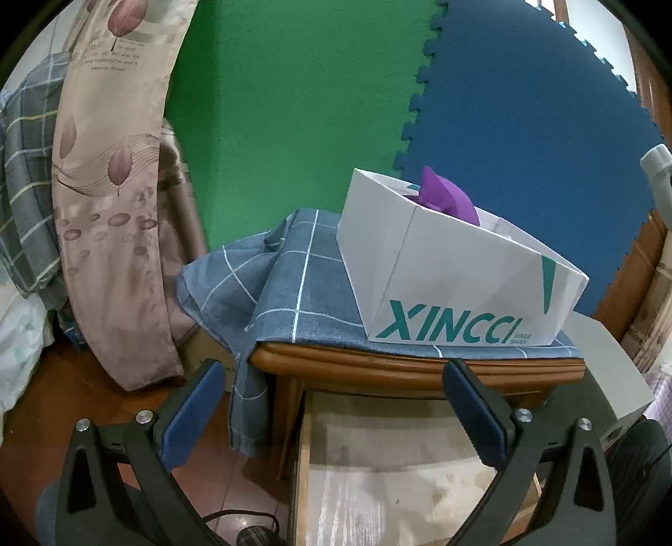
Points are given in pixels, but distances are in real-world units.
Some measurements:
**How much is the distance from the spot at pixel (143, 378) to the spot at pixel (311, 137)?**
I'd say 69.8 centimetres.

**The spot at pixel (311, 137) — depth?**
The camera is 51.4 centimetres from the spot at pixel (311, 137).

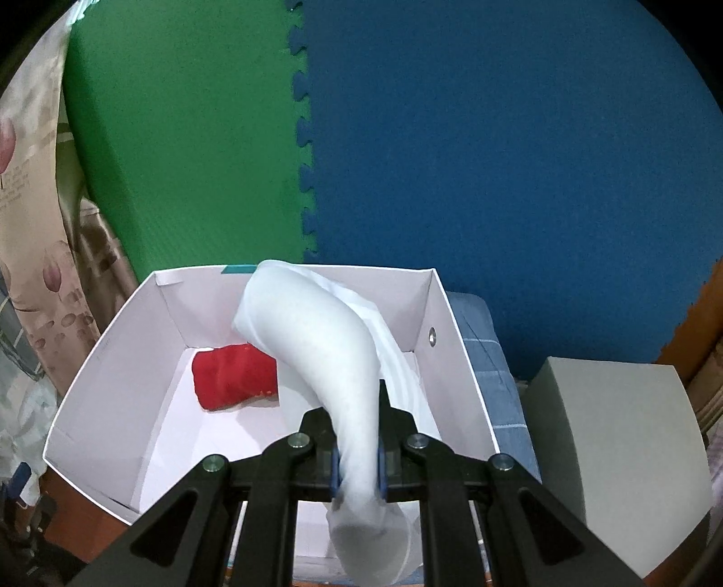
**How much is the distance from the spot at pixel (191, 264) to the spot at pixel (246, 374)?**
I'd say 40.6 centimetres.

**The spot at pixel (284, 324) — depth?**
The camera is 10.4 centimetres from the spot at pixel (284, 324).

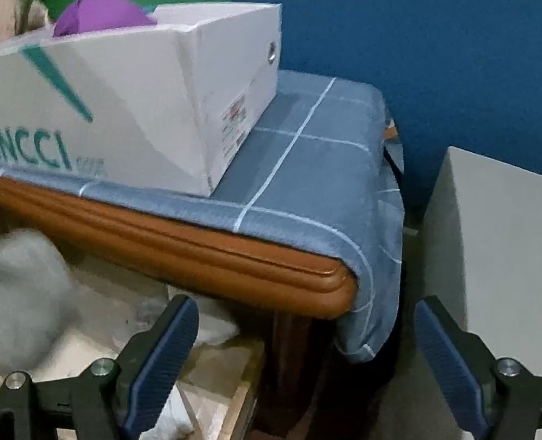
**How much is the distance from the spot at pixel (277, 233) to the spot at pixel (497, 425)?**
I'd say 15.5 centimetres.

**The spot at pixel (277, 233) — depth?**
The camera is 19.4 centimetres from the spot at pixel (277, 233).

